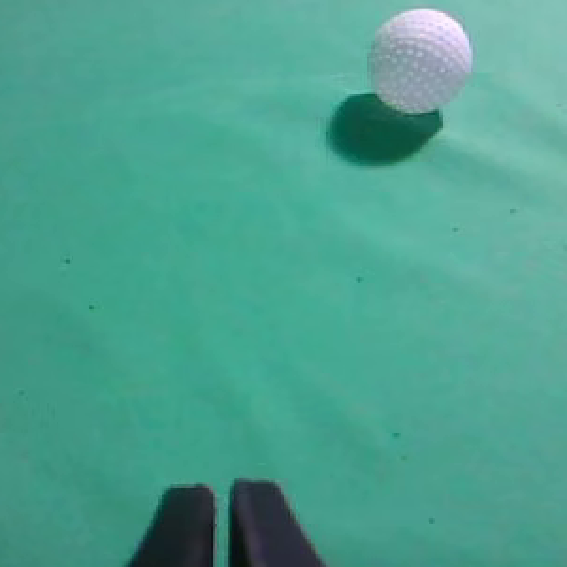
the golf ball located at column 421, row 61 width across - 4 cm.
